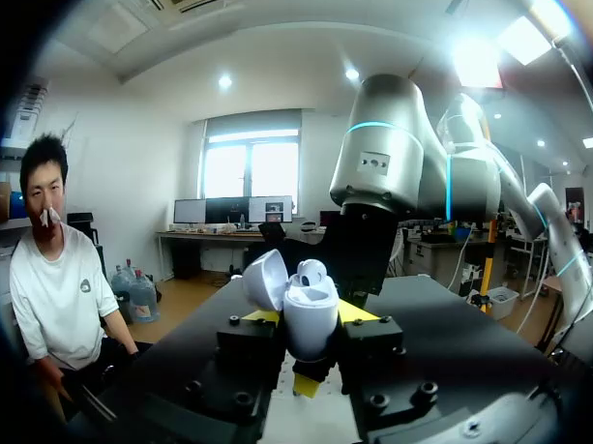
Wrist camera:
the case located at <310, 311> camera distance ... 0.09 metres.
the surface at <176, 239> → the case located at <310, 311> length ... 3.21 metres.
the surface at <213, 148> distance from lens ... 3.07 metres.
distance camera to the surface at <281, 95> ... 2.37 metres.
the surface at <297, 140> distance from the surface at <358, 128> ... 2.95 metres.
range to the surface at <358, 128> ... 0.19 metres.
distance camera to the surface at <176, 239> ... 2.71 metres.
